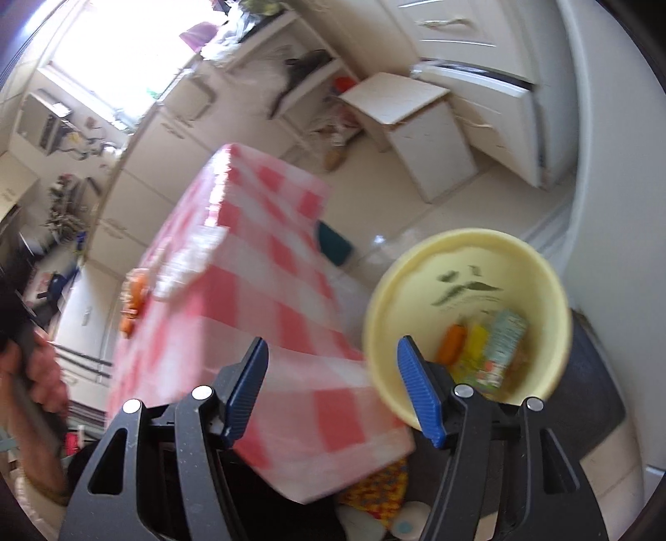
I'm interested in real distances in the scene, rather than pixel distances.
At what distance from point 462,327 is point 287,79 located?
0.94 m

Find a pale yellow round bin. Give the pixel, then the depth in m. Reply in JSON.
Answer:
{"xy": [541, 266], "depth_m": 0.186}

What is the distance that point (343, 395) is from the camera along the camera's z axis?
21.8 cm

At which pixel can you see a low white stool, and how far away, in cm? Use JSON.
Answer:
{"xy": [420, 125], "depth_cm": 45.6}

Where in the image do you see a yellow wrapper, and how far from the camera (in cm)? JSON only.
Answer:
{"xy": [474, 345], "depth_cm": 35.8}

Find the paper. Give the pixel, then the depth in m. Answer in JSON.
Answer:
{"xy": [187, 262], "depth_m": 0.199}

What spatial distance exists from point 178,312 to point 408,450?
277mm

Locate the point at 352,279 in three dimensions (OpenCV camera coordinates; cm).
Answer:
(5.1, 0.2, 66.9)

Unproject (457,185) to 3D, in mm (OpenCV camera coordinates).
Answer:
(327, -243, 583)

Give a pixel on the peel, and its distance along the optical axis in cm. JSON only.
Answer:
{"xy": [135, 296], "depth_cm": 35.2}

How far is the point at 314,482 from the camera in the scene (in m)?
0.14

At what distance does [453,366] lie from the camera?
1.236 feet

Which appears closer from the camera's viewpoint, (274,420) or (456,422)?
(456,422)

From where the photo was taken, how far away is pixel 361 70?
0.74 meters

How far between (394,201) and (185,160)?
1024 mm

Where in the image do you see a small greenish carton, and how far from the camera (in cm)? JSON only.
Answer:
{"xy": [503, 337], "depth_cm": 30.3}

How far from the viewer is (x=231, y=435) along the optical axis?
0.06 m

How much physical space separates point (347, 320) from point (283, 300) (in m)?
0.36

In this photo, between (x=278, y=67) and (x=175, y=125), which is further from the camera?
(x=175, y=125)

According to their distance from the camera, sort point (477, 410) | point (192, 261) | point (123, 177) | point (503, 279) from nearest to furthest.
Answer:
point (477, 410), point (192, 261), point (503, 279), point (123, 177)

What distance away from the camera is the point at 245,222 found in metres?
0.29

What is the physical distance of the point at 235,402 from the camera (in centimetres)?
7.3

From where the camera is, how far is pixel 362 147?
912mm
